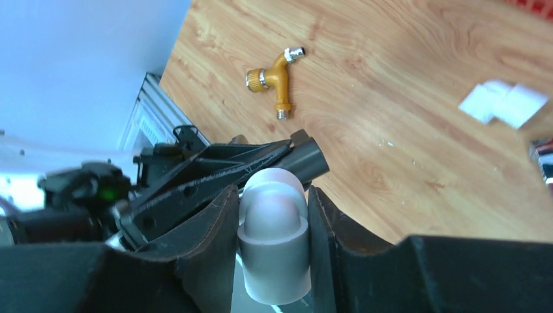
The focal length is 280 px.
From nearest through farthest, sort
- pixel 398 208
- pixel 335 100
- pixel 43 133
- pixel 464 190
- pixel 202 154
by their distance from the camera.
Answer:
1. pixel 202 154
2. pixel 464 190
3. pixel 398 208
4. pixel 335 100
5. pixel 43 133

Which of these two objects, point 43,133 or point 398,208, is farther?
point 43,133

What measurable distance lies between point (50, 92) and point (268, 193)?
0.674 metres

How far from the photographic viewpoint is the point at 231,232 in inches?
4.28

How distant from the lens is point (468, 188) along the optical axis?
1.060ft

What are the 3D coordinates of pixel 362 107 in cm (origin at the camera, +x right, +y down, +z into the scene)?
(12.6, -6.6, 39.3)

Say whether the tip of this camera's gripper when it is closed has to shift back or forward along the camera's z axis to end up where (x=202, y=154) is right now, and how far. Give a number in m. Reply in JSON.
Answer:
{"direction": "forward", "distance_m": 0.085}

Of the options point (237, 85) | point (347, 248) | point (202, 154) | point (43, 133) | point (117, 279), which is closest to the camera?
point (117, 279)

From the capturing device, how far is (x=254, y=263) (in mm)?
120

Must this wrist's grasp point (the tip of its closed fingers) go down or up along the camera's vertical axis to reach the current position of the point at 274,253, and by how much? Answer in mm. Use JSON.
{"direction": "down", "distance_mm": 22}

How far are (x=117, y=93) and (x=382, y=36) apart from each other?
61.7cm

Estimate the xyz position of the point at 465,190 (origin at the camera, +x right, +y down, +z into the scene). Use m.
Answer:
(0.224, 0.042, 0.325)

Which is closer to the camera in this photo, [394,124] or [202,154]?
[202,154]

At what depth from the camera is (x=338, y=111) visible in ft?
1.360

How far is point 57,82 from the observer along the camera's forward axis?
23.00 inches

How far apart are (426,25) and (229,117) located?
0.351 metres

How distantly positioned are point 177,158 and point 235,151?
0.271m

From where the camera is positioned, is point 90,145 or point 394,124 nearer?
point 394,124

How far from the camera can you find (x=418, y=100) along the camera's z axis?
351mm

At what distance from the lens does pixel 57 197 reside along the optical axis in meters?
0.275

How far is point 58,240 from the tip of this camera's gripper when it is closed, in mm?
172

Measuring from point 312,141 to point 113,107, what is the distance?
0.669 m

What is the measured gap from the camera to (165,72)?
662mm

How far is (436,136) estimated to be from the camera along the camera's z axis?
0.341m

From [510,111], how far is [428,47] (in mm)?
121

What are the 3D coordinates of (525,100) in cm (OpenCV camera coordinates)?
(24.2, -5.3, 26.6)

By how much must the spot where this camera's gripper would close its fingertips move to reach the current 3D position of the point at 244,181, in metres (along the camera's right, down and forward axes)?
(-0.015, 0.001, 0.052)
